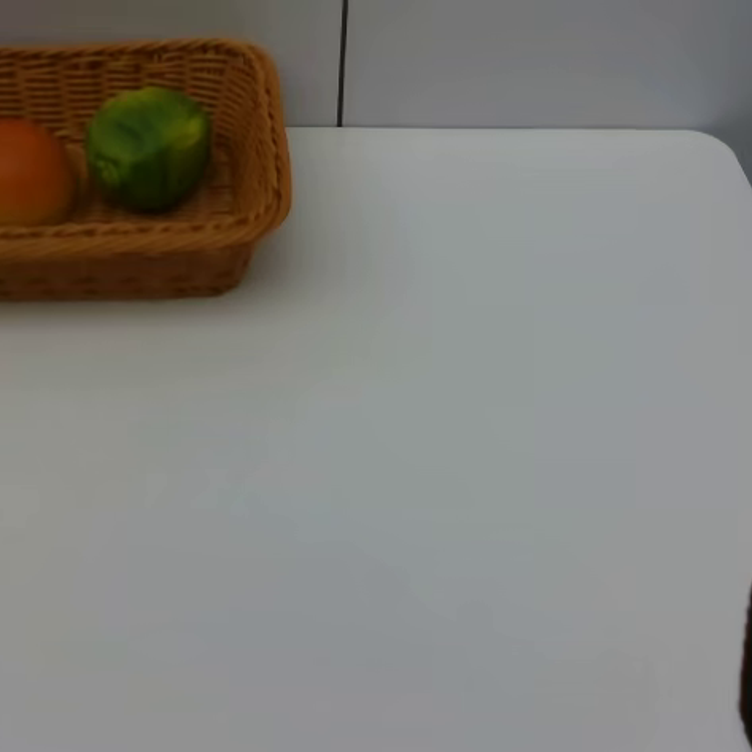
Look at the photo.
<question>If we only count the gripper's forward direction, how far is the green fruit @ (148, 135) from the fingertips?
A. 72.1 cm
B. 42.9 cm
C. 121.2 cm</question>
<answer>B</answer>
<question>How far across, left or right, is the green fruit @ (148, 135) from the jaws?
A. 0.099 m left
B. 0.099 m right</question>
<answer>A</answer>
